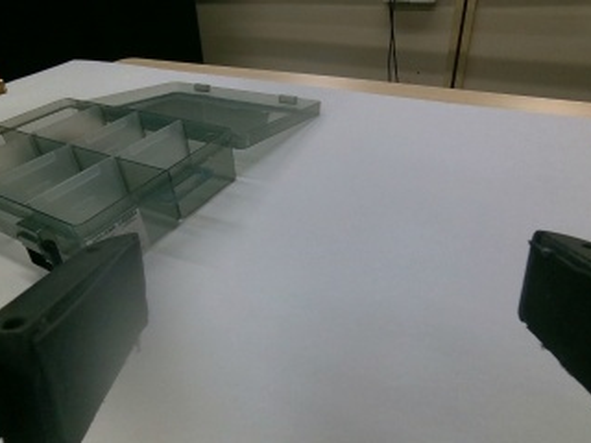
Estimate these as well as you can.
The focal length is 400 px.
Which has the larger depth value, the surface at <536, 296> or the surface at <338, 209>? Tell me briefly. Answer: The surface at <338, 209> is more distant.
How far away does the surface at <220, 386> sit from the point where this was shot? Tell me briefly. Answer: About 170 millimeters from the camera.
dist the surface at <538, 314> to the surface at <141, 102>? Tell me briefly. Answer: My estimate is 446 millimeters.
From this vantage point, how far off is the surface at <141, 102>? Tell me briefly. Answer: About 443 millimeters from the camera.
